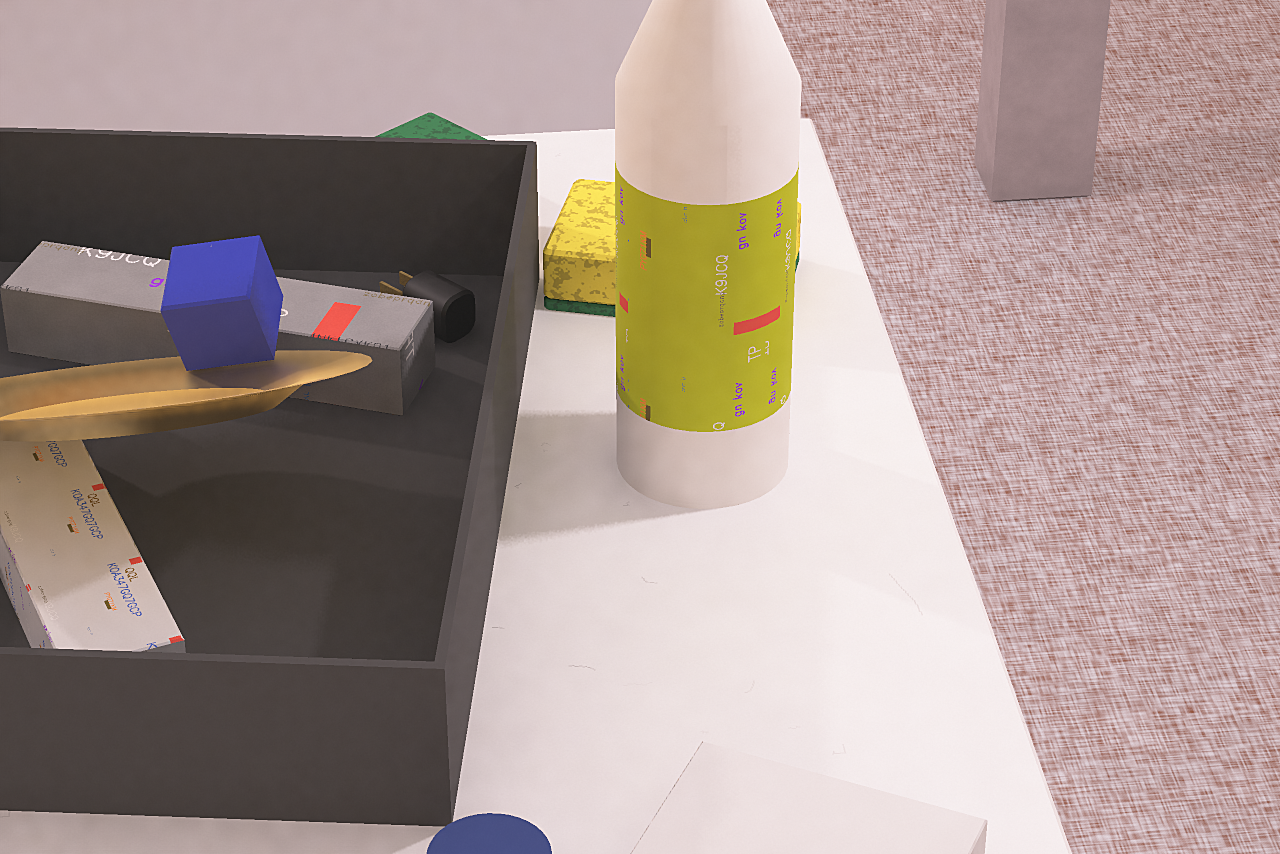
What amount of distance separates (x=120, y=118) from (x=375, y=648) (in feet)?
2.322

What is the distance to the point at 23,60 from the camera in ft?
5.796

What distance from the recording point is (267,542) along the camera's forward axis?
1240 mm

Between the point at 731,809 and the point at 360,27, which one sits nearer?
the point at 731,809

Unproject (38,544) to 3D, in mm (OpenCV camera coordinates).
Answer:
(-241, 47, 1175)

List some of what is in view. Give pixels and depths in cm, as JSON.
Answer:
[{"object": "charger", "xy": [445, 300], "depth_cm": 135.8}, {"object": "plate", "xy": [155, 390], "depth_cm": 125.8}]

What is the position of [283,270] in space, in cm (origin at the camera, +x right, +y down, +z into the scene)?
(-17.3, -7.6, 142.7)

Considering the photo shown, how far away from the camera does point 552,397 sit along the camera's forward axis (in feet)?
4.393

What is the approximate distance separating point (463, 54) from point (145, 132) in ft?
1.425

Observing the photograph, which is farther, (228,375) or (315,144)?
(315,144)

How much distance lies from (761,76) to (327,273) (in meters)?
0.334

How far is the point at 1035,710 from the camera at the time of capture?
7.423 feet

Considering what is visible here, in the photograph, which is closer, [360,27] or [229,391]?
[229,391]

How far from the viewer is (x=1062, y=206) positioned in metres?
2.918

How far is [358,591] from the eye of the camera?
3.975 ft

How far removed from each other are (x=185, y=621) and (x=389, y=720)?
0.524ft

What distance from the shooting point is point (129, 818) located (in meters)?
1.099

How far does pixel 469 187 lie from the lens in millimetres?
1397
